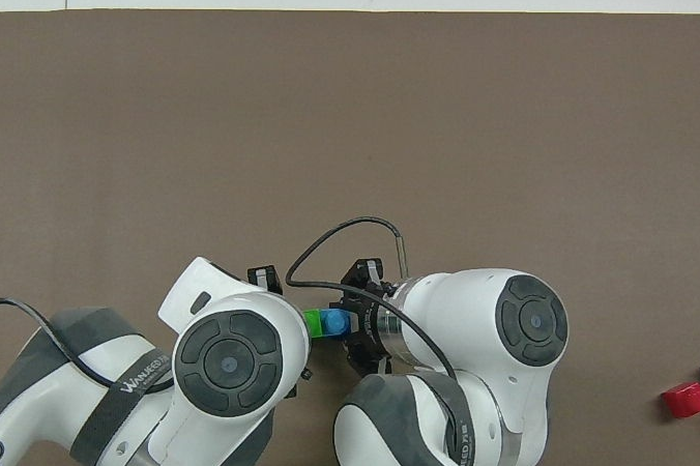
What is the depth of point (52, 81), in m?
0.888
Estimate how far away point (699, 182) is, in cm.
87.6
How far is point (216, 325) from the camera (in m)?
0.457
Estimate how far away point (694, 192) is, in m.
0.876
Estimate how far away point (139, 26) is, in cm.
89.4
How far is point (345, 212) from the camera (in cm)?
87.6
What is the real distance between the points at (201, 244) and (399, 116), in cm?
29.3
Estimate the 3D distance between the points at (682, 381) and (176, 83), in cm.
71.6
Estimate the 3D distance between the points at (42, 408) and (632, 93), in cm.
76.7
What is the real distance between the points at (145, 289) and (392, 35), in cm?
44.1
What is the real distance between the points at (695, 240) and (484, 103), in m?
0.310
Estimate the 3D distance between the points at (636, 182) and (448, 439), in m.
0.512
